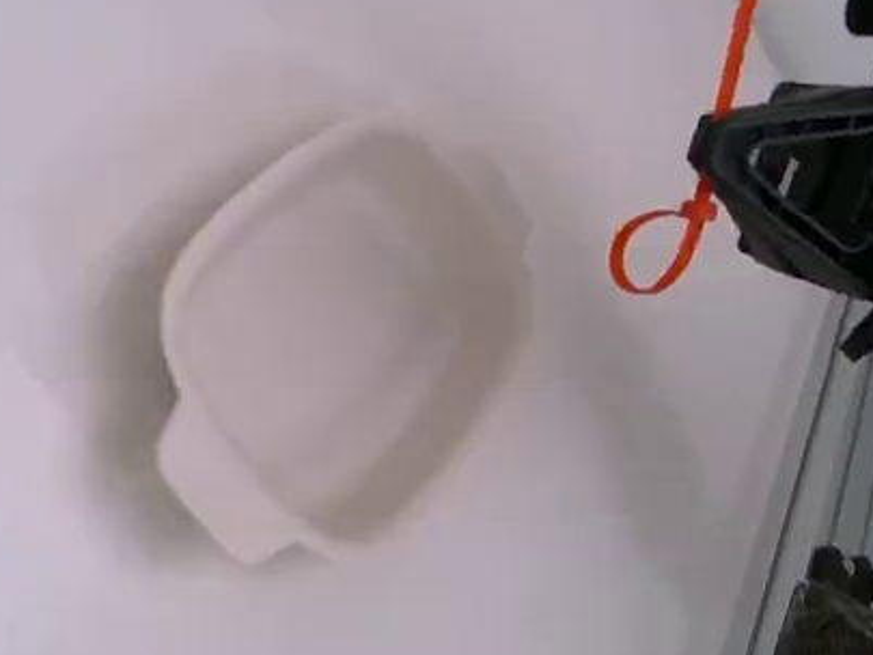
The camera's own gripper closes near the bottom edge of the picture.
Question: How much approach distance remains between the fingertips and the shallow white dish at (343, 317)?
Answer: roughly 278 mm

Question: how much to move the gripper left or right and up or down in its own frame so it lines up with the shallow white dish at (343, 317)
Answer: 10 mm left, 93 mm down

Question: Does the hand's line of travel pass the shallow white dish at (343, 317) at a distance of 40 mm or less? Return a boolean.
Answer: false

